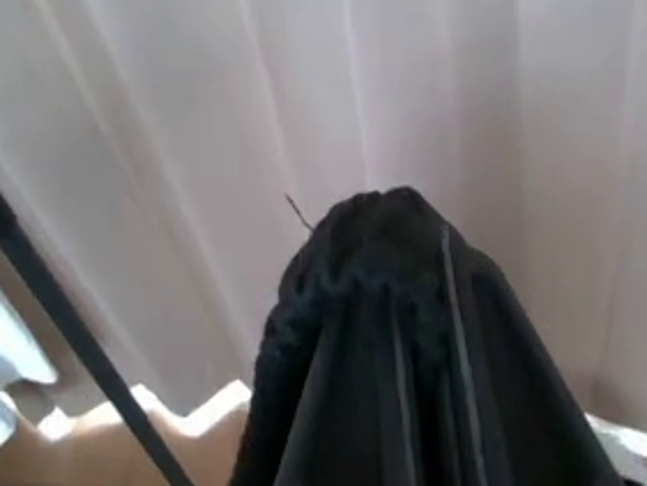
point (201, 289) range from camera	101.9 centimeters
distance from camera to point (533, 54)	68.3 centimeters
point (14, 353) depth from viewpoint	97.5 centimeters
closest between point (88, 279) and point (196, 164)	Point (196, 164)
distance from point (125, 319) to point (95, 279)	8.9 centimeters
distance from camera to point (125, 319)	109.6 centimeters
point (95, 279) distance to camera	103.4 centimeters
